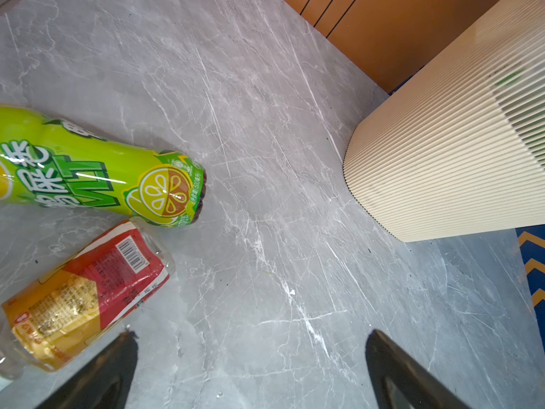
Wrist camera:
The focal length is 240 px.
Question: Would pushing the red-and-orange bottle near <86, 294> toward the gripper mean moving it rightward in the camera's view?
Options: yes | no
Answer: yes

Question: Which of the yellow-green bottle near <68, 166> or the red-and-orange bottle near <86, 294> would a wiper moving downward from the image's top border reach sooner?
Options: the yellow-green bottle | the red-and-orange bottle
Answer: the yellow-green bottle

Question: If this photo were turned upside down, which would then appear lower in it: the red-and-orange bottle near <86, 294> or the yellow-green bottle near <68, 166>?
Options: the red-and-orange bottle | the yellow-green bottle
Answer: the yellow-green bottle

